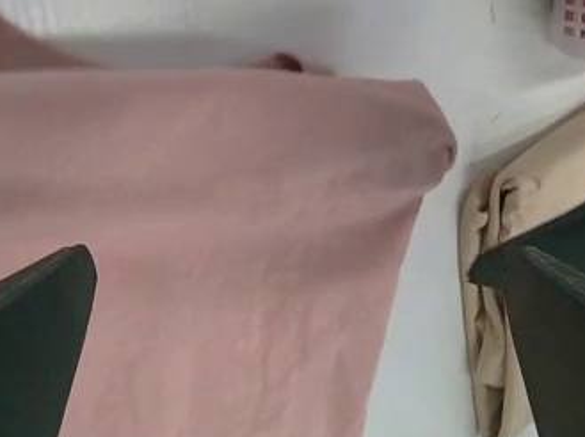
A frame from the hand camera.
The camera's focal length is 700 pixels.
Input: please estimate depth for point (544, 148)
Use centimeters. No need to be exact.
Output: 48
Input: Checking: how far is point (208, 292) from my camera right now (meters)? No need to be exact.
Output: 0.30
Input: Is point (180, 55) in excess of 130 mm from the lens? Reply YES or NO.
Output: YES.
